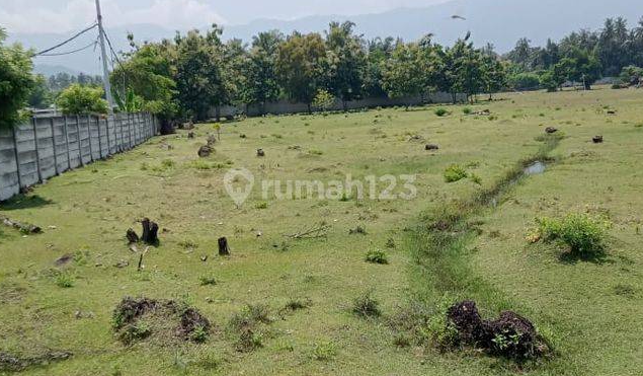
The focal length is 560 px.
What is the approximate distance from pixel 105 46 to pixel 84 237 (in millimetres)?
30975

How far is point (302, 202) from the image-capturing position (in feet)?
55.5

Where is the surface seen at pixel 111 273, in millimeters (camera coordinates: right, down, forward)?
(-3844, 1559, 10205)

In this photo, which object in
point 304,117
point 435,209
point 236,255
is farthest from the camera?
point 304,117

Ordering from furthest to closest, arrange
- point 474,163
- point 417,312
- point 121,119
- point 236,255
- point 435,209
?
point 121,119, point 474,163, point 435,209, point 236,255, point 417,312

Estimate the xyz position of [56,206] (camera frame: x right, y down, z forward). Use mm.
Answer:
(-7620, 523, 15973)

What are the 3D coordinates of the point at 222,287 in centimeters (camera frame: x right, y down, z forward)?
(-174, 174, 978)

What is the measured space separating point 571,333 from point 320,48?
2956 inches

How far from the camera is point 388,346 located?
769cm

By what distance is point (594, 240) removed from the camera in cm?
1087

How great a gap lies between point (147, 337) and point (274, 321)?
5.98 ft

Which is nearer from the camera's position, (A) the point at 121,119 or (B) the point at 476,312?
(B) the point at 476,312

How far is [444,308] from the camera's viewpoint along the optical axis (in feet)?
26.6

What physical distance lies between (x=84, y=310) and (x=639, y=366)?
7619 millimetres

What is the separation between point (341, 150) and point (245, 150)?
18.4 ft

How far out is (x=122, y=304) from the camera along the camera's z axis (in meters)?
7.85

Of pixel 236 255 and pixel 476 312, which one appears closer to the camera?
pixel 476 312

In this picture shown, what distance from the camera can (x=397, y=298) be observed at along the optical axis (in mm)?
9392

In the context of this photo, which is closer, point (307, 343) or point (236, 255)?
point (307, 343)

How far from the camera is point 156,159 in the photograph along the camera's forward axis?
92.1ft

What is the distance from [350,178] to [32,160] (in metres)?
11.0

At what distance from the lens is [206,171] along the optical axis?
2289 cm

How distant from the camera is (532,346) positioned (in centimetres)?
735
